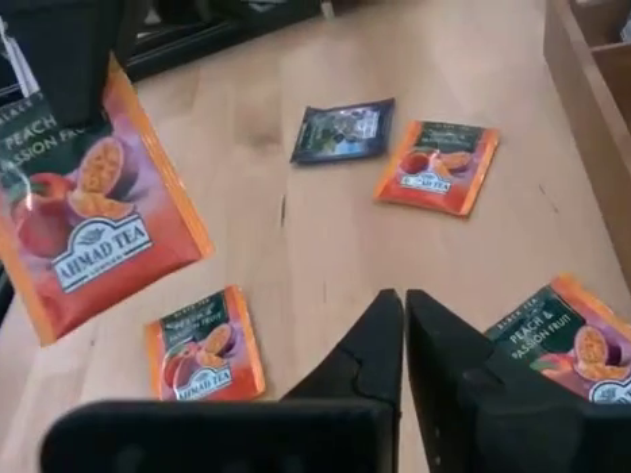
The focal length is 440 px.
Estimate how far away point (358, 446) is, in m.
0.037
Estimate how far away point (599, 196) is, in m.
0.244
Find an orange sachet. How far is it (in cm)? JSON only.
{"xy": [202, 346], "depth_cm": 25.5}
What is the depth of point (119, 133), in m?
0.142
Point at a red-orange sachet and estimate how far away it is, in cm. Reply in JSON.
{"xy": [93, 225], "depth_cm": 14.1}
